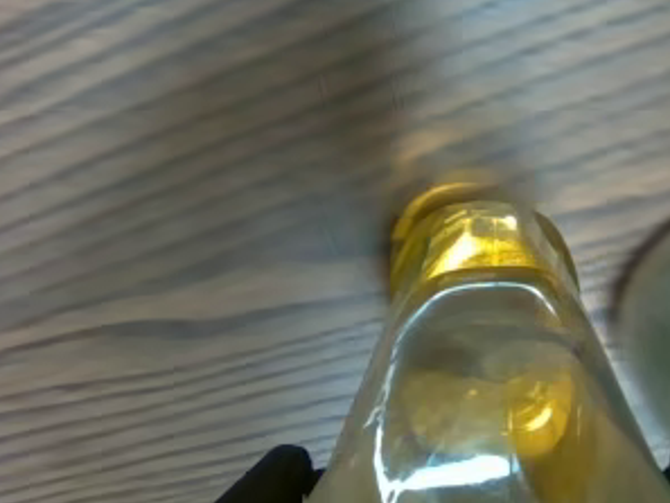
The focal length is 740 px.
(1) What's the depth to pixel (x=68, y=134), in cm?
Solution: 19.0
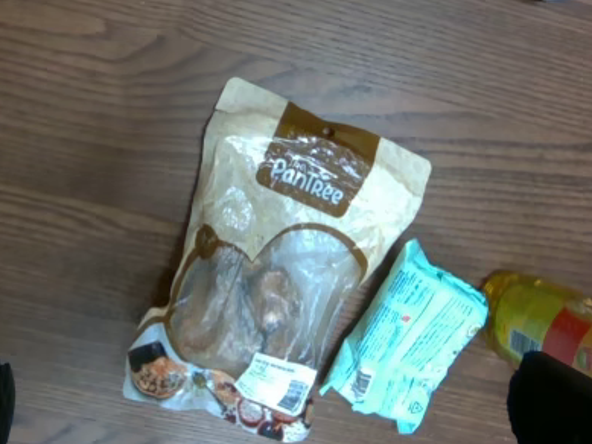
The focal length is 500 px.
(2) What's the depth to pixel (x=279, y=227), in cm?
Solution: 33.5
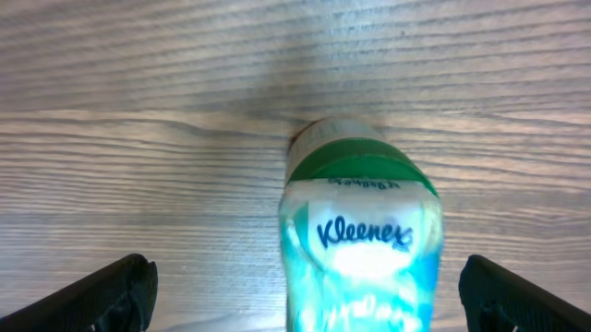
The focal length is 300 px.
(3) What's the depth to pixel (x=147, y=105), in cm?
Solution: 18.9
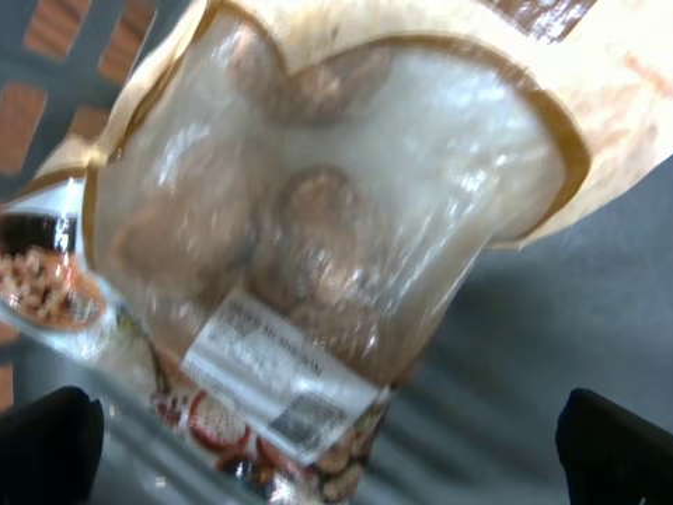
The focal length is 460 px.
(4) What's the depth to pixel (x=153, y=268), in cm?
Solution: 12.5
